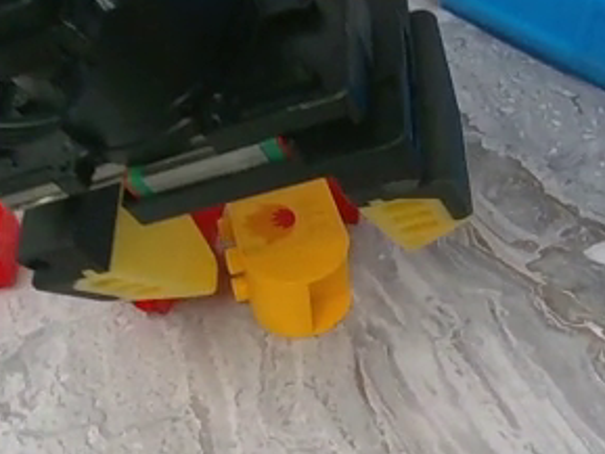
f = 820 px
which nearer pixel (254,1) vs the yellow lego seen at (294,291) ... pixel (254,1)
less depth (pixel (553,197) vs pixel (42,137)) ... pixel (42,137)
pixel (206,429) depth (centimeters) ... 27.2
